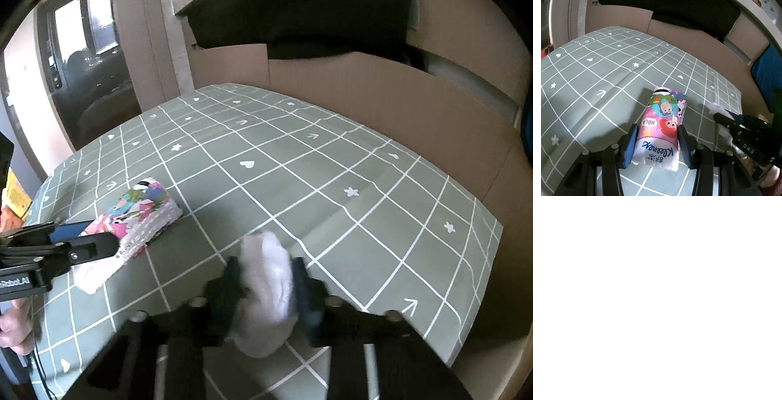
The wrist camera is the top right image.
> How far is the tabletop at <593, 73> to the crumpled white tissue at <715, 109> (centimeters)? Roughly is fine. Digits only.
25
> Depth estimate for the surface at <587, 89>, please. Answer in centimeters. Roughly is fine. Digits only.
13
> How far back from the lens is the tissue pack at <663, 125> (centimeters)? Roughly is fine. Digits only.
11
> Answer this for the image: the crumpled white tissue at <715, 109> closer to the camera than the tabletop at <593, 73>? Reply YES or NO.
NO.
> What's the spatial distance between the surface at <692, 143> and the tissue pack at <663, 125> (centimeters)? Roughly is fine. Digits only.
4
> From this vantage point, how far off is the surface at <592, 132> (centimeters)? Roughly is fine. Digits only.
10
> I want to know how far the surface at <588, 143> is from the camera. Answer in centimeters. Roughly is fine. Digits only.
9
